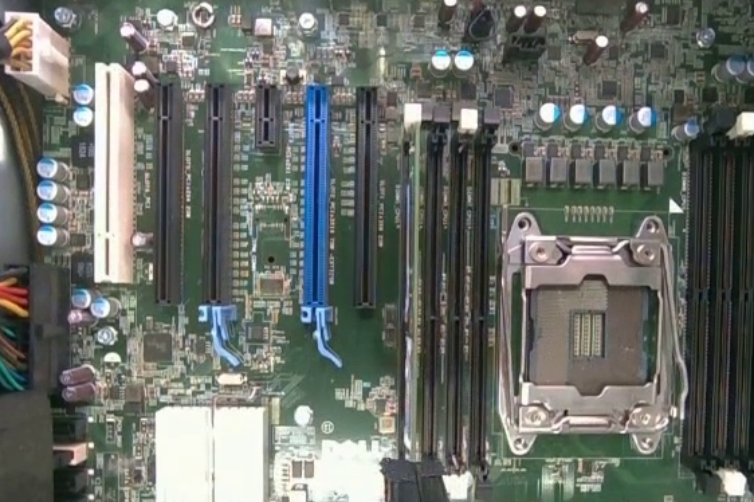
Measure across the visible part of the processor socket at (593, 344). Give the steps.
Actual size ≈ 8.3 cm
Edge pixels: (593, 238), (593, 432)
Size in pixels = 432 - 238 = 194 px
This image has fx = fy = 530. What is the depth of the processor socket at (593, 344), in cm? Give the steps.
Depth = focal length * actual size / size in pixels = 530 * 8.3 / 194 = 22.7 cm
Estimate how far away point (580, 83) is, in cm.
22.5
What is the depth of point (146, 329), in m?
0.222
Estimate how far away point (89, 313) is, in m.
0.215
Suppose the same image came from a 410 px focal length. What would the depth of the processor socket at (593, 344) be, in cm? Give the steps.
Depth = focal length * actual size / size in pixels = 410 * 8.3 / 194 = 17.5 cm
